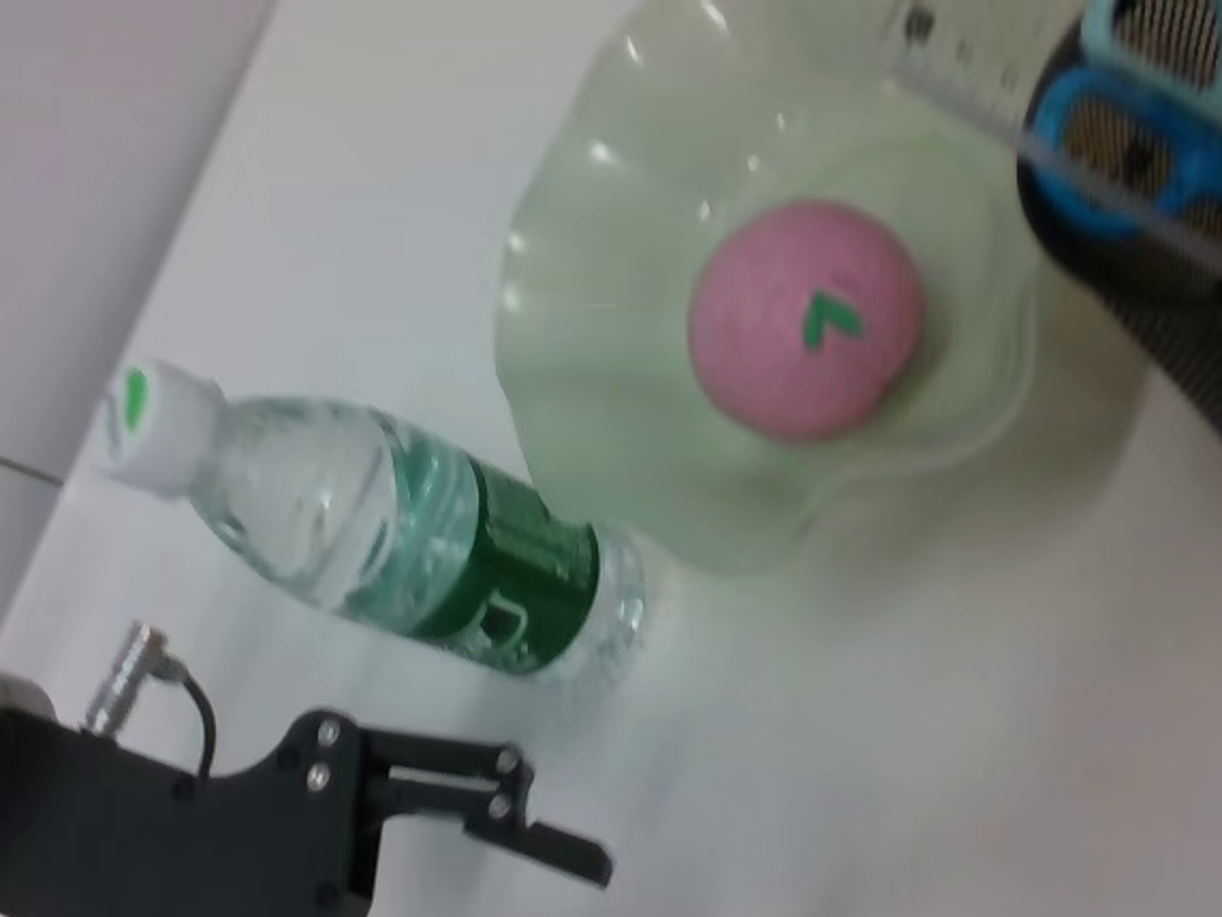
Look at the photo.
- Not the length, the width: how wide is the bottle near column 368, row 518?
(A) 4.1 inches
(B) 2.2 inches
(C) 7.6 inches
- (B)
